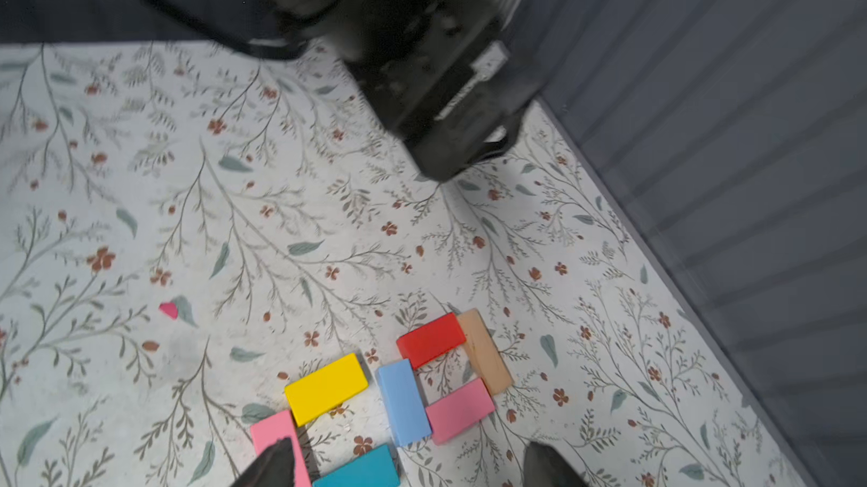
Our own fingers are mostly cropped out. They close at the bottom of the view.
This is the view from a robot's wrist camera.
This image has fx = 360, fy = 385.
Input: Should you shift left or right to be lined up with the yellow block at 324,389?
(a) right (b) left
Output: (b) left
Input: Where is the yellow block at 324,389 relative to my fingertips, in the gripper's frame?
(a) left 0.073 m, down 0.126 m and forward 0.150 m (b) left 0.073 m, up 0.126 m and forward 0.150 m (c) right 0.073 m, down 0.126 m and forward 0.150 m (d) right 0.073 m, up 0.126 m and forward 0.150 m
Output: (a) left 0.073 m, down 0.126 m and forward 0.150 m
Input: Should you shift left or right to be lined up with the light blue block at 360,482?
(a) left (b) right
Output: (a) left
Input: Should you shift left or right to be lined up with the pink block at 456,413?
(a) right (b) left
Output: (a) right
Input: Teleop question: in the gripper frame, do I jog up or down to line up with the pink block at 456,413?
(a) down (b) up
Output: (a) down
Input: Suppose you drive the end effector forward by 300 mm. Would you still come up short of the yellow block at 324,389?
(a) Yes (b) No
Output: (b) No
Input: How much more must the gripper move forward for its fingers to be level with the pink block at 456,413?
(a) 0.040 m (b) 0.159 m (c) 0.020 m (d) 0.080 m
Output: (b) 0.159 m
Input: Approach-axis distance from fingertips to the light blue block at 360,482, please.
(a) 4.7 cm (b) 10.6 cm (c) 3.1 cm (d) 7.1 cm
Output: (b) 10.6 cm
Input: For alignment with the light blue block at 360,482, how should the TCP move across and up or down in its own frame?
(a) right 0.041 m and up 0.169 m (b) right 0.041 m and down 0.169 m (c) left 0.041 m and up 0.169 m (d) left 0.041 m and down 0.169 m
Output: (d) left 0.041 m and down 0.169 m
